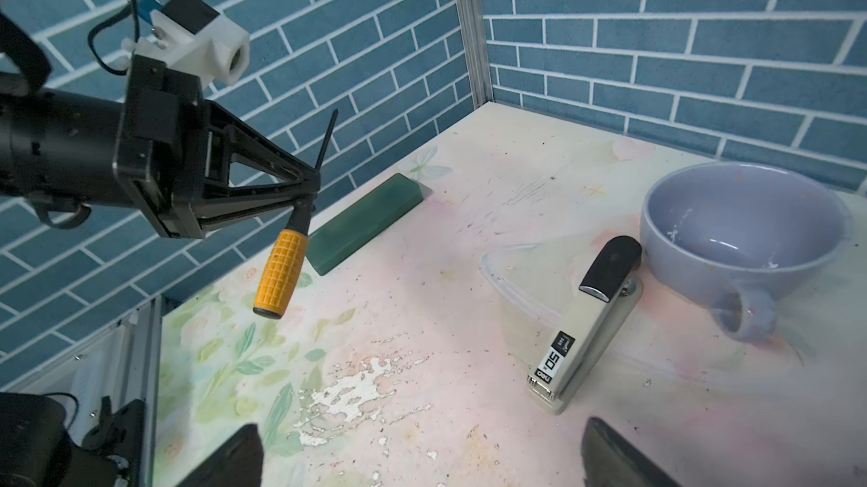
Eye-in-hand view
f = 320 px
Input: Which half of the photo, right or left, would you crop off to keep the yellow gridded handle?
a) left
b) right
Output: b
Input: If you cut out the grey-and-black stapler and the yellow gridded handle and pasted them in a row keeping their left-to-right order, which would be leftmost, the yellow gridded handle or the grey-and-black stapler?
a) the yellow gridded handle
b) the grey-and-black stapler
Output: a
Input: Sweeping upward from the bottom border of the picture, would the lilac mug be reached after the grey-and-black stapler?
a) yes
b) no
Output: a
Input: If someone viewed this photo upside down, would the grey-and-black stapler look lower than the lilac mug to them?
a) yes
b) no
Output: b
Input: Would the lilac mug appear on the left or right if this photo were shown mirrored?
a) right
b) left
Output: b
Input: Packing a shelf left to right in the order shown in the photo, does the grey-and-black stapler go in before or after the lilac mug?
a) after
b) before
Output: b
